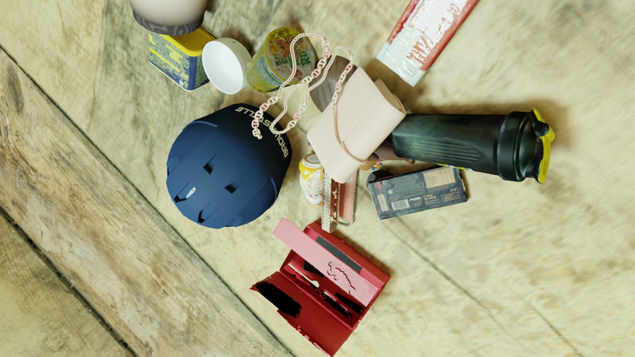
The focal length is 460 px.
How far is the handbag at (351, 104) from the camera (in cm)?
69.7
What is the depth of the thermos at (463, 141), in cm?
66.2
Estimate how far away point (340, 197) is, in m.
0.856
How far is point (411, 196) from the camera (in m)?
0.754
